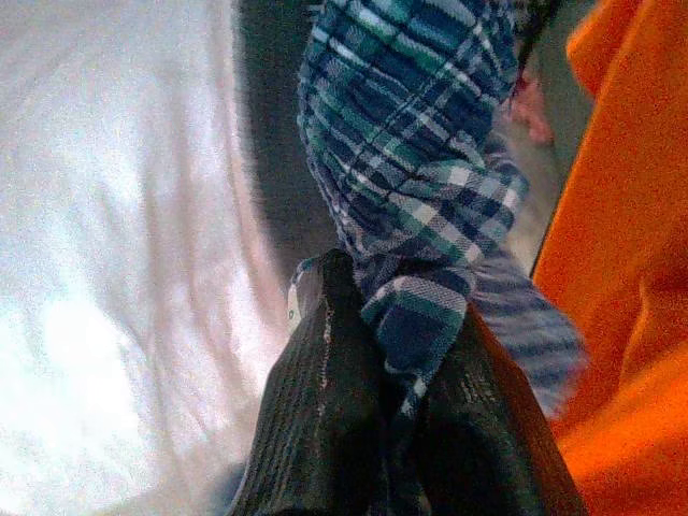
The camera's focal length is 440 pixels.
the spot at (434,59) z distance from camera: 7 cm
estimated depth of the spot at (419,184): 7 cm
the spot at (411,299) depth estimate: 6 cm
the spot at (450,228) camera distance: 7 cm
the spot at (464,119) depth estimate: 7 cm
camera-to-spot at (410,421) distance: 6 cm
